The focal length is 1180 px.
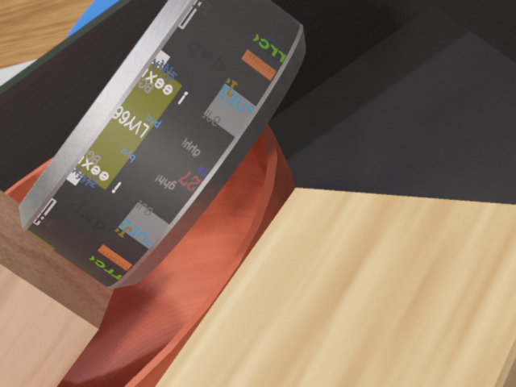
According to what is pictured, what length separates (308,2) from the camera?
0.448 m

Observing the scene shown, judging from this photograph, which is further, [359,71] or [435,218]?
[359,71]

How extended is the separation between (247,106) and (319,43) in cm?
19.3

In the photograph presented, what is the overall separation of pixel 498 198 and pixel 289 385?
0.569ft

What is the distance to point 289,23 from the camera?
0.290 meters

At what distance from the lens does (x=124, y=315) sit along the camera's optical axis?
39.0 centimetres

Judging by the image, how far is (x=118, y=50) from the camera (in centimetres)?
43.8

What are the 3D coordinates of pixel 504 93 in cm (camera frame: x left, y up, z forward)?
(-8.0, 3.3, 38.2)

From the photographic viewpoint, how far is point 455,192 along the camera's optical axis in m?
0.355

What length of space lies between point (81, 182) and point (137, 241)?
1.9 centimetres

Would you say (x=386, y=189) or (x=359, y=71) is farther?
(x=359, y=71)

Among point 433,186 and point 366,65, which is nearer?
point 433,186

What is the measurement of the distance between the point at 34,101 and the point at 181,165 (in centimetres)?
18.7

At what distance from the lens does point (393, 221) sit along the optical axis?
8.23 inches

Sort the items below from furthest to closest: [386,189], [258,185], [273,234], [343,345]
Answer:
[386,189]
[258,185]
[273,234]
[343,345]

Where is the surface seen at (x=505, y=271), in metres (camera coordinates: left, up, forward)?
(-0.040, -0.013, 0.190)

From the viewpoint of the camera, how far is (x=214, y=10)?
0.274 meters

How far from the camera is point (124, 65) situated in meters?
0.265

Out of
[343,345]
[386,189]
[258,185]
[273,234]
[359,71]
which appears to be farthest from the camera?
[359,71]

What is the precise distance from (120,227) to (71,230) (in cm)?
1.4

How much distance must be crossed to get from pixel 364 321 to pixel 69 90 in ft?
0.891

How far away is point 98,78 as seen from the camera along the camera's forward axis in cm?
44.1

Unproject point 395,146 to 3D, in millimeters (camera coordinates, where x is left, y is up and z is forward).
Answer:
(-46, 16, 395)
